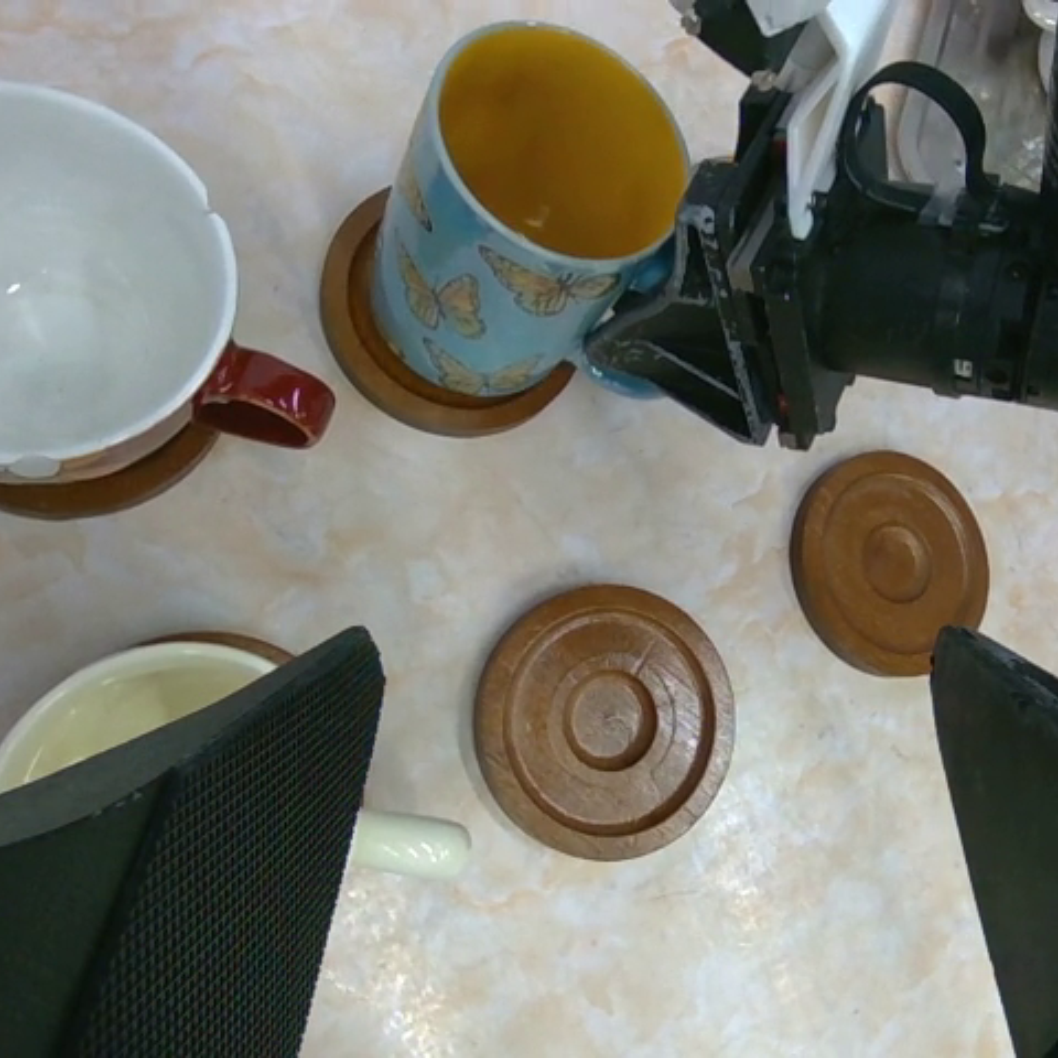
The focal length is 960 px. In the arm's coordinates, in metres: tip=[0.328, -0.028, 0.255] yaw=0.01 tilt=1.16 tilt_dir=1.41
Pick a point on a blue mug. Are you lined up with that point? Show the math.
Blue mug: pixel (545, 170)
Going straight down, the gripper lands at: (426, 730)
Error right in the picture ≈ 0.020 m
Error up in the picture ≈ 0.199 m
Picture right, in the arm's axes = (cos(yaw), sin(yaw)) = (cos(0.01), sin(0.01)) = (1.000, 0.010)
Picture up, in the arm's axes = (-sin(yaw), cos(yaw)) = (-0.010, 1.000)
Move = error right × picture right + error up × picture up = 0.020 × (1.000, 0.010) + 0.199 × (-0.010, 1.000) = (0.018, 0.199) m
New position = tip + move = (0.328, -0.028) + (0.018, 0.199) = (0.346, 0.171) m
Length of the move = √(0.018² + 0.199²) = 0.200 m
Lined up (within 0.02 m)? 0.200 ≥ 0.02, so no
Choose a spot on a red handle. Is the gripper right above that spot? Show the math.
Red handle: pixel (265, 402)
Going straight down, the gripper lands at: (426, 730)
Error right in the picture ≈ -0.066 m
Error up in the picture ≈ 0.091 m
Picture right, in the arm's axes = (cos(yaw), sin(yaw)) = (cos(0.01), sin(0.01)) = (1.000, 0.010)
Picture up, in the arm's axes = (-sin(yaw), cos(yaw)) = (-0.010, 1.000)
Move = error right × picture right + error up × picture up = -0.066 × (1.000, 0.010) + 0.091 × (-0.010, 1.000) = (-0.067, 0.090) m
New position = tip + move = (0.328, -0.028) + (-0.067, 0.090) = (0.261, 0.062) m
Length of the move = √((-0.067)² + 0.090²) = 0.112 m
Lined up (within 0.02 m)? 0.112 ≥ 0.02, so no
